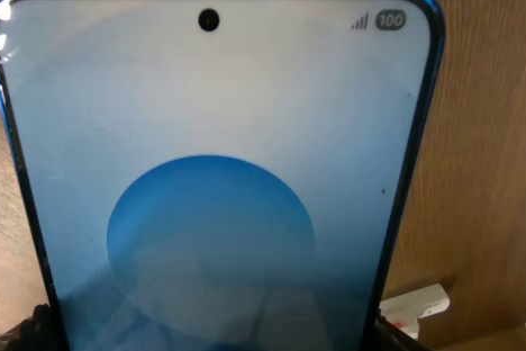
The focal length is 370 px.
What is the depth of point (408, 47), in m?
0.062
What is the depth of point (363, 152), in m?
0.070
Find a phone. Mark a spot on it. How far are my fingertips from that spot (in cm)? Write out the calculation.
Where the fingertips would meet: at (216, 331), depth ≈ 9.5 cm
Phone: at (215, 117), depth ≈ 6.9 cm
Ahead = object depth - fingertip depth = 6.9 - 9.5 = -2.6 cm
Right of the fingertips ≈ 0.0 cm
Down from the fingertips ≈ -5.0 cm
Total distance = sqrt(ahead^2 + right^2 + down^2) = sqrt((-2.6)^2 + 0.0^2 + (-5.0)^2) = 5.6 cm
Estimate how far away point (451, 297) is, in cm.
57.8
